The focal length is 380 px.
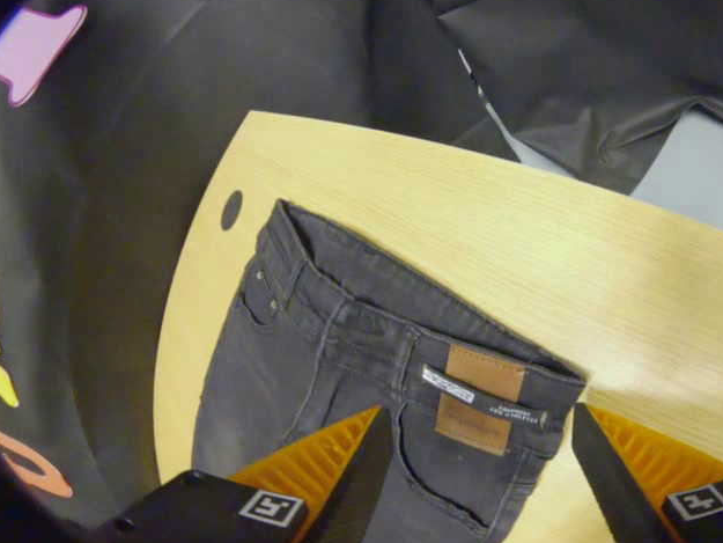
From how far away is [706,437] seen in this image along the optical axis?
0.094m

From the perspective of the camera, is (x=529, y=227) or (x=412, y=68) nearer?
(x=529, y=227)

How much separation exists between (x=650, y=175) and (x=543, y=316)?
827 millimetres

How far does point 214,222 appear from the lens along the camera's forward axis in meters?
0.474

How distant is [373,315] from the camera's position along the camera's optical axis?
217 millimetres

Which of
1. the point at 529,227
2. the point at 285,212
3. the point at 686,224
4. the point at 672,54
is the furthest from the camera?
the point at 672,54

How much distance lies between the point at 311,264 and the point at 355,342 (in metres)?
0.072

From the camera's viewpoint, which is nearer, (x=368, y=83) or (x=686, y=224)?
(x=686, y=224)

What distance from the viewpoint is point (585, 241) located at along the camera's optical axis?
0.510 feet

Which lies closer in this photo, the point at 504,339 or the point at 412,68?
the point at 504,339

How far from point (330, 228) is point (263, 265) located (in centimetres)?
8.6

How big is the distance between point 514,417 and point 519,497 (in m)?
0.057

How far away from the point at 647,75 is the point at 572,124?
0.807ft

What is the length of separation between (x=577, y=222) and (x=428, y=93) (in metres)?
0.639

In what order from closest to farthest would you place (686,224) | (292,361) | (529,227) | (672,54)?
(686,224) → (529,227) → (292,361) → (672,54)

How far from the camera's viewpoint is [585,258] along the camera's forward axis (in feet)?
0.505

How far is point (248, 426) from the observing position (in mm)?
326

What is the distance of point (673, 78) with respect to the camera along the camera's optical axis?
1.594 ft

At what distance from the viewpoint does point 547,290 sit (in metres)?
0.165

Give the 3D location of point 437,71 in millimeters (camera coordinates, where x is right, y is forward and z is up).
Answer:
(124, 641, 459)

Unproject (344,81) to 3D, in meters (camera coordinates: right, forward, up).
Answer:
(-0.050, 0.529, 0.339)

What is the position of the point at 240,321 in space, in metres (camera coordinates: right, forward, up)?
(-0.120, 0.343, -0.053)

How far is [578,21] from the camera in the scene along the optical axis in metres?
0.459
